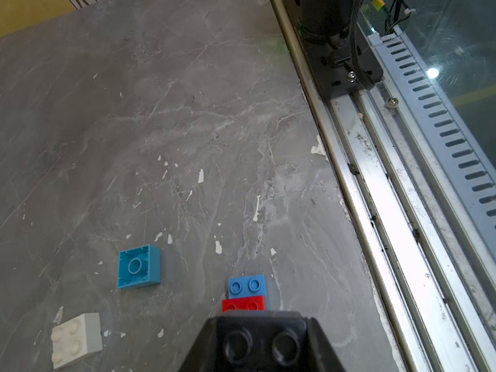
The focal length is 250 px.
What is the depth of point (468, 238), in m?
0.203
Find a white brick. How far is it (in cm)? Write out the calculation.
Position in the image: (76, 338)
Endpoints: (67, 321), (83, 357)
Apparent size = sqrt((83 - 67)**2 + (357 - 321)**2) = 39 px
Real size ~ 3.3 cm
Distance from the camera = focal length * real size / apparent size = 250 * 3.3 / 39 = 21.2 cm
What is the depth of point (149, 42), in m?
0.379
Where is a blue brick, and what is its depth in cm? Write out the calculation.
Position in the image: (140, 261)
Endpoints: (119, 267), (160, 266)
Apparent size = sqrt((160 - 119)**2 + (267 - 266)**2) = 41 px
Real size ~ 3.7 cm
Distance from the camera = focal length * real size / apparent size = 250 * 3.7 / 41 = 22.6 cm
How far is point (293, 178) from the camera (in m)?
0.255
